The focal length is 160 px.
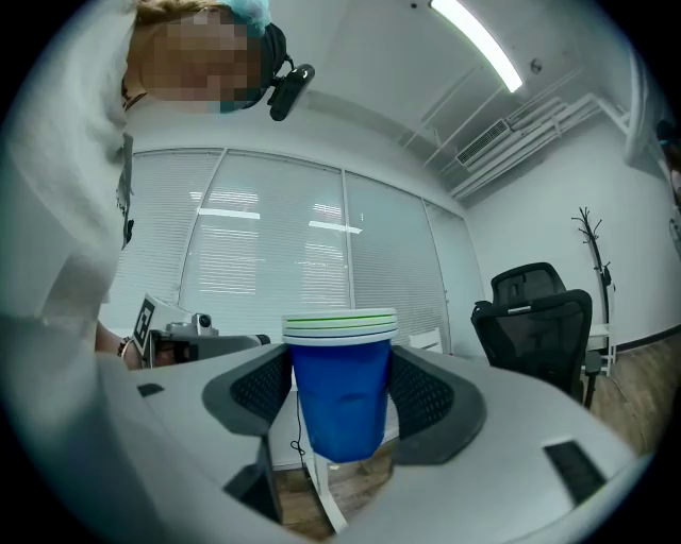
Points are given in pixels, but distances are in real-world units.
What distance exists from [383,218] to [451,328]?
4.359ft

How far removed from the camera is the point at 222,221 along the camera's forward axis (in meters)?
0.917

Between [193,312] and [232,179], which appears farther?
[232,179]

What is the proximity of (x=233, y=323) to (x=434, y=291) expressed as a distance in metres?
1.672

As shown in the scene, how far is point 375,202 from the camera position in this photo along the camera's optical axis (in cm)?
147.1

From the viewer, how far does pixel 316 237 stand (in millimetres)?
1139

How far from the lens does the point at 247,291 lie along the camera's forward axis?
2.859ft

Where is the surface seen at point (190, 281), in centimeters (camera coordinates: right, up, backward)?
(-88.5, -8.3, -75.2)

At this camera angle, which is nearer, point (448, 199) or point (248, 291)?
point (248, 291)

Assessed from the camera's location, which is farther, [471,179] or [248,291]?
[471,179]

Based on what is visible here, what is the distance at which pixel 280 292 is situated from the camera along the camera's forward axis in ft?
3.092

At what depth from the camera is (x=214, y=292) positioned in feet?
2.606

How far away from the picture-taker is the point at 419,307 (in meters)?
1.301

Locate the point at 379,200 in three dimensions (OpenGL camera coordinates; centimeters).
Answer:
(39.9, 67.0, -150.7)

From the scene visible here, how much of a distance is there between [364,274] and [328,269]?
280 mm

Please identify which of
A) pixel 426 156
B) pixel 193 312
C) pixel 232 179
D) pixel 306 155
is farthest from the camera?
pixel 426 156

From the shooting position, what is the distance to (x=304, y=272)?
103.5 cm

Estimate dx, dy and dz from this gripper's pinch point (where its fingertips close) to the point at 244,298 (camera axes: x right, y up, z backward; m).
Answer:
(-0.553, -0.129, -0.747)

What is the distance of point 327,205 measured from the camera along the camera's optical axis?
4.128 feet

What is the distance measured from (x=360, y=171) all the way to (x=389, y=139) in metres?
1.251

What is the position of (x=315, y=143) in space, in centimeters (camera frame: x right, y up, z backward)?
(-24.7, 127.6, -140.7)

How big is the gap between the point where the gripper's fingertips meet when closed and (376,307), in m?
1.098

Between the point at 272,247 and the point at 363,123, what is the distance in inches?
87.24

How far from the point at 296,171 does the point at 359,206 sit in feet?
2.086

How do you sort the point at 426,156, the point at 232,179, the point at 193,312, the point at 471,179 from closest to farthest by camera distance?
the point at 193,312 < the point at 232,179 < the point at 471,179 < the point at 426,156

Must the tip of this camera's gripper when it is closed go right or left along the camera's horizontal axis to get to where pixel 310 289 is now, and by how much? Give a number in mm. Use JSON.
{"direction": "left", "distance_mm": 182}

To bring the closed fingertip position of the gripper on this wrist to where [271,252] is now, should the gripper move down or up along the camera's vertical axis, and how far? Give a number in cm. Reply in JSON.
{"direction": "up", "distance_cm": 14.9}
